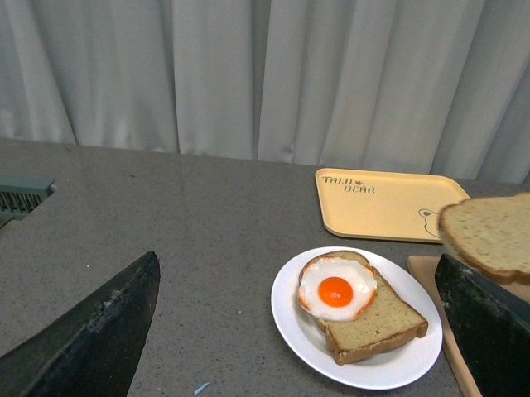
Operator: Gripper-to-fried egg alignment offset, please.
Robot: That's 74 millimeters right and 207 millimeters down.
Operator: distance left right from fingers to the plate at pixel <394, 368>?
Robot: Approximately 124 millimeters right.
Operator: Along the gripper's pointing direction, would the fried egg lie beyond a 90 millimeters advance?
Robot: yes
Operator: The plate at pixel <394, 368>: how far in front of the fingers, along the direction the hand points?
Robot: 128 millimeters ahead.
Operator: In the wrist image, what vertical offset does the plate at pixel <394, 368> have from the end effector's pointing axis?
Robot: Offset is 249 millimeters down.
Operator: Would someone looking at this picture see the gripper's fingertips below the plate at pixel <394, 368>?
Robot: No.
